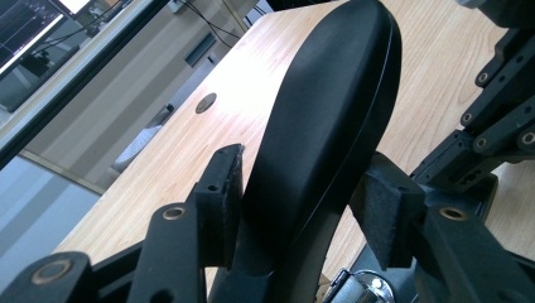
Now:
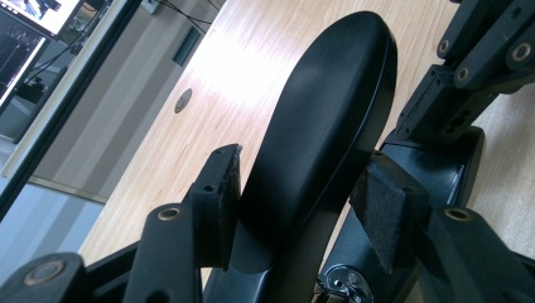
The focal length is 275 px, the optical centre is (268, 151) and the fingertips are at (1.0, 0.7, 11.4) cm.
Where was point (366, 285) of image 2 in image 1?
[389, 291]
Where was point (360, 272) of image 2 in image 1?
[384, 279]
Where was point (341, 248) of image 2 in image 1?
[366, 256]
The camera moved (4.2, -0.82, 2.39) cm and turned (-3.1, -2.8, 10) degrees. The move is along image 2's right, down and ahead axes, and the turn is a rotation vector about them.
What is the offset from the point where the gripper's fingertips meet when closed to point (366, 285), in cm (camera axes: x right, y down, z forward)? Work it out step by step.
Match in image 1: (389, 291)
Lens distortion: small
Corrected for the turn = (389, 291) rotated by (3.1, 2.8, -10) degrees = (424, 252)
Shift in x = 424 - 366 = 58 px
Pixels from centre = 424 - 268 = 156 px
Depth = (focal length · move right - pixels from centre · move ahead) / shift = (275 · 4.2 - 156 · 2.39) / 58 = (1155 - 372.84) / 58 = 782.16 / 58 = 13.5 cm
Right of the camera = (x - centre x) · depth / focal length = (366 - 268) · 13.5 / 275 = 4.8 cm
Down from the camera = (y - centre y) · depth / focal length = (285 - 151) · 13.5 / 275 = 6.6 cm
Offset = (right, down, depth) - fingertips = (4.8, 6.6, 13.5) - (1.0, 0.7, 11.4) = (3.8, 5.9, 2.1) cm
Would closing now pinch that exact spot? no
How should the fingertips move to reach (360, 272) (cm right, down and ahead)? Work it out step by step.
Match in image 1: (384, 279)
Lens distortion: small
Corrected for the turn = (384, 279) rotated by (3.1, 2.8, -10) degrees = (417, 241)
Shift in x = 417 - 360 = 57 px
Pixels from centre = 417 - 268 = 149 px
Depth = (focal length · move right - pixels from centre · move ahead) / shift = (275 · 4.2 - 149 · 2.39) / 57 = (1155 - 356.11) / 57 = 798.89 / 57 = 14.0 cm
Right of the camera = (x - centre x) · depth / focal length = (360 - 268) · 14.0 / 275 = 4.7 cm
Down from the camera = (y - centre y) · depth / focal length = (272 - 151) · 14.0 / 275 = 6.2 cm
Offset = (right, down, depth) - fingertips = (4.7, 6.2, 14.0) - (1.0, 0.7, 11.4) = (3.7, 5.5, 2.6) cm
Would closing now pinch that exact spot? no
